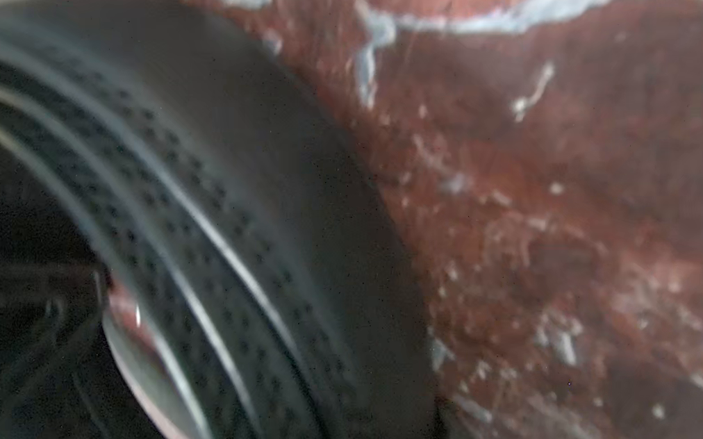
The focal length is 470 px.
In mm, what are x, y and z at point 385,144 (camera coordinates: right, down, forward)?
(6, -13, 81)

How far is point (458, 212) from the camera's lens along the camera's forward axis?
8.1 centimetres

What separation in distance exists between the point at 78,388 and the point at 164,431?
29 mm

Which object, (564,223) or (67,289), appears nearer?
(564,223)

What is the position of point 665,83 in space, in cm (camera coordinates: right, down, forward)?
(4.0, -1.7, 6.1)

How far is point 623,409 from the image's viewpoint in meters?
0.08

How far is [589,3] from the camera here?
0.06 metres

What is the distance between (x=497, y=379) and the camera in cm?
9.2

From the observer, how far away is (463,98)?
0.07m

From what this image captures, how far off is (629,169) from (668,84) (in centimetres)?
1.2

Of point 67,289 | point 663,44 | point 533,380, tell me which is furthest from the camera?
point 67,289

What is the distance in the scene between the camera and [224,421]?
0.07 m

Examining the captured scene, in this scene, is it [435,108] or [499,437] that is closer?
[435,108]

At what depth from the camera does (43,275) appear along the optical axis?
117mm

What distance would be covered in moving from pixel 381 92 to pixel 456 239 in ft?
0.09

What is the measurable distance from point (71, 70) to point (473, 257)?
6.9 centimetres

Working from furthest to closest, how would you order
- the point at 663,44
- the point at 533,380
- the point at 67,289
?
the point at 67,289 > the point at 533,380 > the point at 663,44

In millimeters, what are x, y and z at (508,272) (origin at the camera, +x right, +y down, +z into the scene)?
(26, 8, 81)

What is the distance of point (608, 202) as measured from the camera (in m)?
0.07

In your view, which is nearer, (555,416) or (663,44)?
(663,44)

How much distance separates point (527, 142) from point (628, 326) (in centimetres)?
3.1

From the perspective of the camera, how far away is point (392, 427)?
0.07m

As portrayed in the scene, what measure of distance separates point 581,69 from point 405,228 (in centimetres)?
3.8
